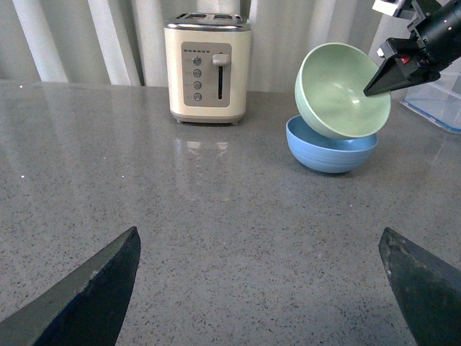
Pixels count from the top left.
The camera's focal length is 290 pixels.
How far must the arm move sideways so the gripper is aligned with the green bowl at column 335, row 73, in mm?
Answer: 155 mm to the right, roughly.
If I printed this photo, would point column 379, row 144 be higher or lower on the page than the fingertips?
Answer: In the photo, point column 379, row 144 appears higher than the fingertips.
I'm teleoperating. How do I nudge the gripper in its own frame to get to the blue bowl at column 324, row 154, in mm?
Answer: It's 118 mm to the right, 96 mm down and 270 mm forward in the gripper's frame.
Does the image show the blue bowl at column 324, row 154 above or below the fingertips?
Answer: In the image, the blue bowl at column 324, row 154 is above the fingertips.
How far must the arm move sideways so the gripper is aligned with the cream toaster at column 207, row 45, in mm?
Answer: 46 mm to the left, roughly.
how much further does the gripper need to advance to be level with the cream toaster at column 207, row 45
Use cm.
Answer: It's 44 cm.
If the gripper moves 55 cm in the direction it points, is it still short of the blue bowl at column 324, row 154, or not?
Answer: no
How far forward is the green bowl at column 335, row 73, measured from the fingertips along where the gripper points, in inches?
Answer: The green bowl at column 335, row 73: 15 in.
